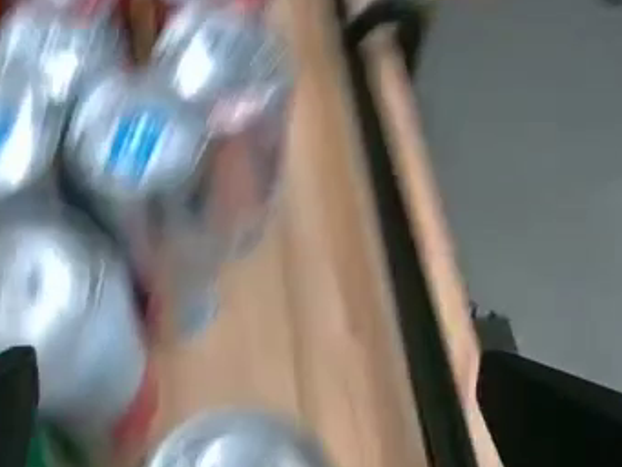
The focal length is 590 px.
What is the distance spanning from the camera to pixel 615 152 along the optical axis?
1708 mm

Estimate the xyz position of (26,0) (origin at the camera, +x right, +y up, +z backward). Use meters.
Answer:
(-0.134, 0.110, -0.267)

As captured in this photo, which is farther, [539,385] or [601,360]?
[601,360]

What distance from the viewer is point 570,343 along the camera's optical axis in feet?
4.474

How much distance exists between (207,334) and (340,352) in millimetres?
83

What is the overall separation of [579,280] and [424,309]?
122.1 centimetres

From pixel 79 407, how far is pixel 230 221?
0.134m

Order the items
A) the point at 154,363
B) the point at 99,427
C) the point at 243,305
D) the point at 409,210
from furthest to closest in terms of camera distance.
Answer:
the point at 409,210
the point at 243,305
the point at 154,363
the point at 99,427

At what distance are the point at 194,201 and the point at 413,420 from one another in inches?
7.63

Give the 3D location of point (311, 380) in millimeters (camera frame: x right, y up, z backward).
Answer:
(-1, -86, -347)

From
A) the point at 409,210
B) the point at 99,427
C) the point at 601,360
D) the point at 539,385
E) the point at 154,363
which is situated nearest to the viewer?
the point at 539,385

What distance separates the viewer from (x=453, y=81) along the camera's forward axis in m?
1.806

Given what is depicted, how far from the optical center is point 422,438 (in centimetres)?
33.6

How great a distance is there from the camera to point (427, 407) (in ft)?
1.116

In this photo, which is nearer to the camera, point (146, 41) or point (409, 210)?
point (146, 41)

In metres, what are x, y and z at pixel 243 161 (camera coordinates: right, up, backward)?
(-0.032, 0.033, -0.275)

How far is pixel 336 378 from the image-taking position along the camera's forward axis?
350mm

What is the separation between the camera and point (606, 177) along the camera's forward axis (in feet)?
5.428

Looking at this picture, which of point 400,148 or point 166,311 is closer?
point 166,311

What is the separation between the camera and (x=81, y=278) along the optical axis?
0.613ft

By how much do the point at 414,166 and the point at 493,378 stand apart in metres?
0.342

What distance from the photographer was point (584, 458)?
3.38 inches

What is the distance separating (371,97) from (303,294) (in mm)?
181
